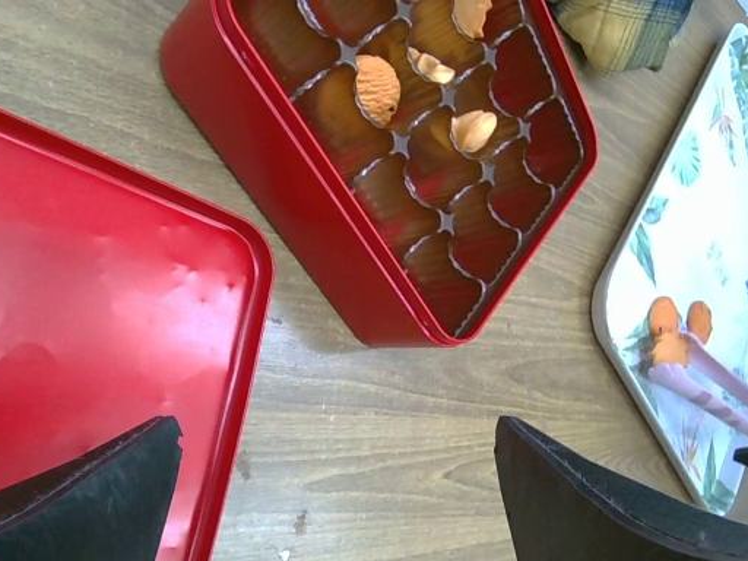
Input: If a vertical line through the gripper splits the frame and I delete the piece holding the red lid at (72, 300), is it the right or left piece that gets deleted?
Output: left
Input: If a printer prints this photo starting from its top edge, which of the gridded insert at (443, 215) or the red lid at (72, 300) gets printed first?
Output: the gridded insert
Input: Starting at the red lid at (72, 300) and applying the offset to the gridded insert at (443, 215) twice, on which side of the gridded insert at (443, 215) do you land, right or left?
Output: right
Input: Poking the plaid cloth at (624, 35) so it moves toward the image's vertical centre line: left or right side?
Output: right
